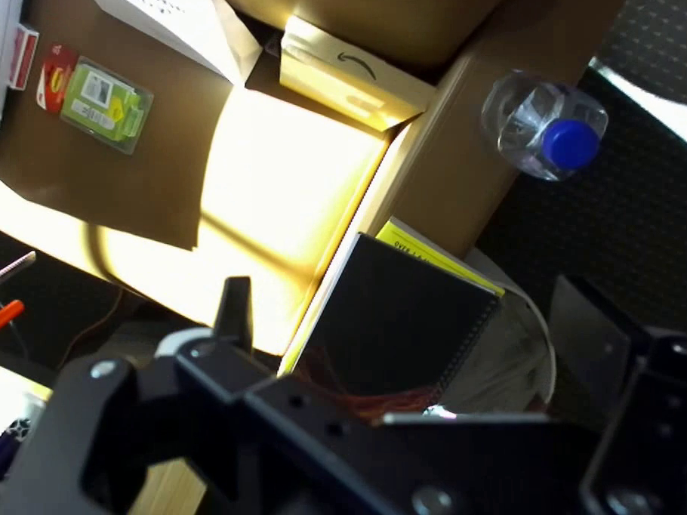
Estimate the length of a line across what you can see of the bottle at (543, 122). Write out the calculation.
True span ≈ 6.4 cm
Endpoints: (526, 174), (556, 83)
Span in the image = √((556 − 526)² + (174 − 83)²) = 96 px
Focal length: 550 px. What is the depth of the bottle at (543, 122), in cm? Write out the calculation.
Distance = focal length × true span / span in the image = 550 × 6.4 / 96 = 36.7 cm
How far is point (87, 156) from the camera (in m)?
0.829
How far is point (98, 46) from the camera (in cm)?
78.7
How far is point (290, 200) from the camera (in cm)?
82.2
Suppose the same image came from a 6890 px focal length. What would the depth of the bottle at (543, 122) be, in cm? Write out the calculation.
Distance = focal length × true span / span in the image = 6890 × 6.4 / 96 = 459.3 cm
